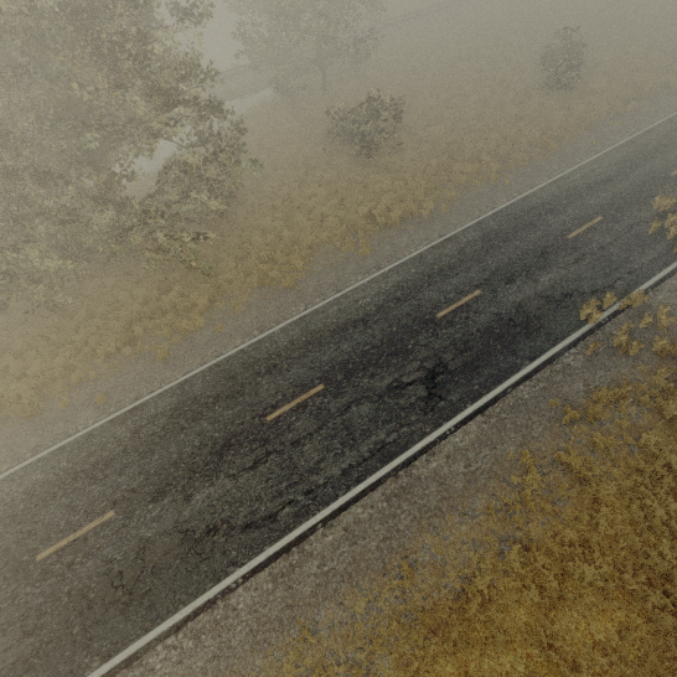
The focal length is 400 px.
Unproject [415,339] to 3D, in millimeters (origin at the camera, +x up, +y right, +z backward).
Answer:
(-8, 2914, -14773)

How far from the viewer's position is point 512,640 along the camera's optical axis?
31.2 ft

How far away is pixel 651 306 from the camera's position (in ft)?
47.5

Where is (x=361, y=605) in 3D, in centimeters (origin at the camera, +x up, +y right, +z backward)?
(-673, 59, -1022)

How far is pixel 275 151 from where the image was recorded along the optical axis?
26257 mm

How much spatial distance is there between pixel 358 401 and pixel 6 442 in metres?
12.9

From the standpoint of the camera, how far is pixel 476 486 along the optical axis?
11.5 meters

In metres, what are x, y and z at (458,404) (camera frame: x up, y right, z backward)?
(-2.17, 3.95, -13.00)

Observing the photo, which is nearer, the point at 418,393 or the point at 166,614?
the point at 166,614

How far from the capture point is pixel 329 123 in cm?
2456

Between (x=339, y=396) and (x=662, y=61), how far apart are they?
34544 mm

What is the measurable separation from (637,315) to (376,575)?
42.2 feet

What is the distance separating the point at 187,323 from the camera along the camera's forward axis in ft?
55.3

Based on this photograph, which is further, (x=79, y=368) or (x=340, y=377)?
(x=79, y=368)

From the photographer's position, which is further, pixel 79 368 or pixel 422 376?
pixel 79 368

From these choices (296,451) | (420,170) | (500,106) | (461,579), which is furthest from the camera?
(500,106)

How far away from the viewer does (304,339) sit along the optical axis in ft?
51.3

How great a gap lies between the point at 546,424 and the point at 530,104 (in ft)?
77.1

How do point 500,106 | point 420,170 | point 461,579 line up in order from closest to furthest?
point 461,579 → point 420,170 → point 500,106

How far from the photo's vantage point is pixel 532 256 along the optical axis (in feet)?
54.4

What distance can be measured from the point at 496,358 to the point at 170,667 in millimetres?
12670

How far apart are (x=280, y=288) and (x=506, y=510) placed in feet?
40.3

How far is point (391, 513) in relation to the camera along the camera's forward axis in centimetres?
1144
